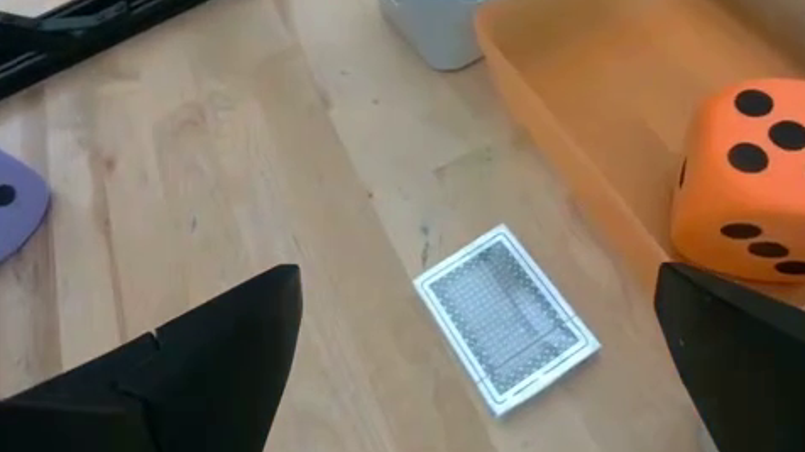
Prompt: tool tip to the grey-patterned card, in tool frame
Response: right: 3.4 centimeters, down: 11.6 centimeters, forward: 16.3 centimeters

